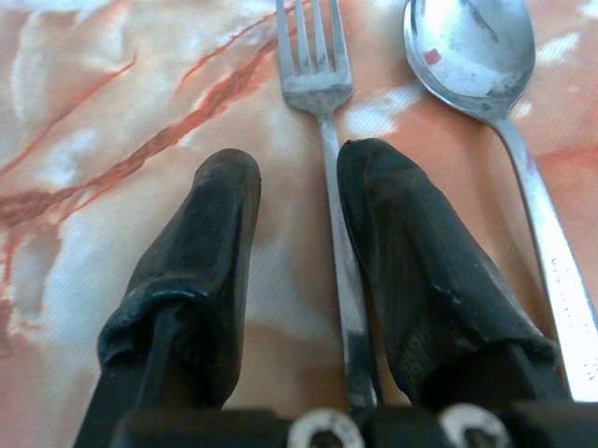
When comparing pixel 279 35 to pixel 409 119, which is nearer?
pixel 409 119

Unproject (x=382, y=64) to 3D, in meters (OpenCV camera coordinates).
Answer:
(0.029, -0.053, 0.129)

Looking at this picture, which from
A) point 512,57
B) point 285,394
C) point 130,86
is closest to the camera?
point 285,394

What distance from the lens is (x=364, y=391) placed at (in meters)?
0.082

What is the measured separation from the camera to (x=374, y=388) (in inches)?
3.31

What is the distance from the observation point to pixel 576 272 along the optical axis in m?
0.084

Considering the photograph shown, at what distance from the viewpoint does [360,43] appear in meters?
0.136

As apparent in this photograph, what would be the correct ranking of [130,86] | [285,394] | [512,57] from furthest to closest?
[130,86] → [512,57] → [285,394]

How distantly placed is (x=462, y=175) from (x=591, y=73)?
61mm

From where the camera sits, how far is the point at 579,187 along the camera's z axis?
3.85 inches

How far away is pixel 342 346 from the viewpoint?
0.278 ft

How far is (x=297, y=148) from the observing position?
4.55 inches

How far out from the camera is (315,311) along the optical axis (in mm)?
89

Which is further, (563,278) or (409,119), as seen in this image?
(409,119)

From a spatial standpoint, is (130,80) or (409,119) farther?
(130,80)

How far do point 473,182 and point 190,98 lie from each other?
0.097m

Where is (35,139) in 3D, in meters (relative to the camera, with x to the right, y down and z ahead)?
(-0.093, -0.029, 0.133)

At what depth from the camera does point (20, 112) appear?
141 mm

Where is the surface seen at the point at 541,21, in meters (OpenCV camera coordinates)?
(0.087, -0.071, 0.134)

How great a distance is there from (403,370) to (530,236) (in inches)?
1.85

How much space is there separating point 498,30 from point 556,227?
0.063m

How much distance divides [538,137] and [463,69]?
30 mm
